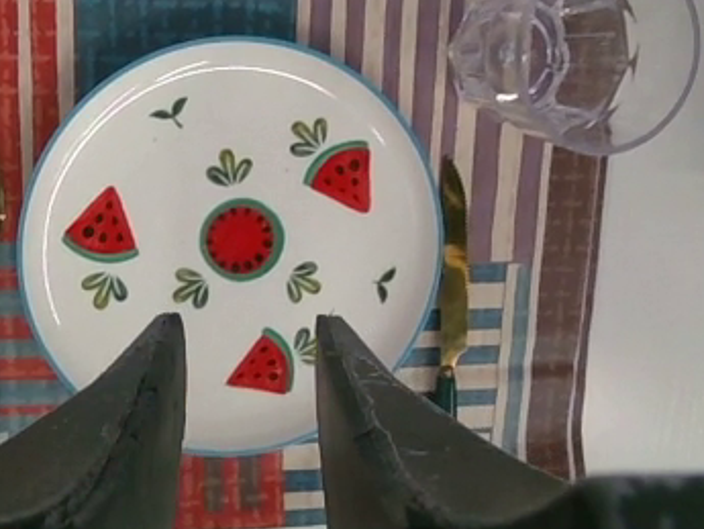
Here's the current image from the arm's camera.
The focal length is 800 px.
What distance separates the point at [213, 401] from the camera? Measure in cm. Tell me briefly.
In this image, the depth of the point at [213, 401] is roughly 40.5 cm.
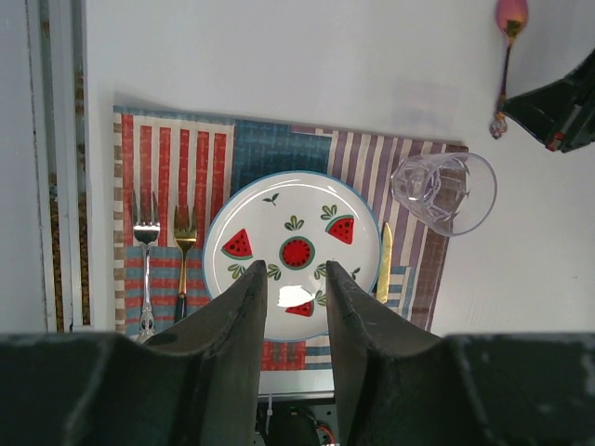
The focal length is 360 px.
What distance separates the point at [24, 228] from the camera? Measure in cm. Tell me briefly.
In this image, the depth of the point at [24, 228] is roughly 38.6 cm.
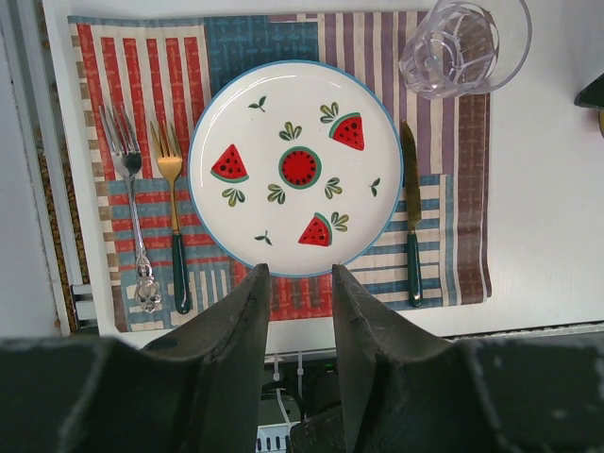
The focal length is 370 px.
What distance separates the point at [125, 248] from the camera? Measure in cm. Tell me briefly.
In this image, the depth of the point at [125, 248] is roughly 36.3 cm.
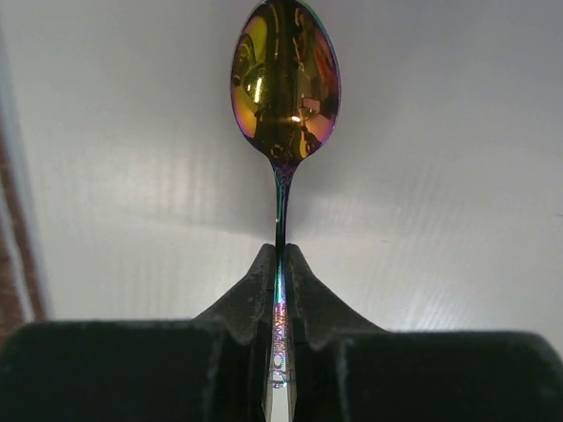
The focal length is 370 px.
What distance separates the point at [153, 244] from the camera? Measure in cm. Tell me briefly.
In this image, the depth of the point at [153, 244] is roughly 15.9 cm.
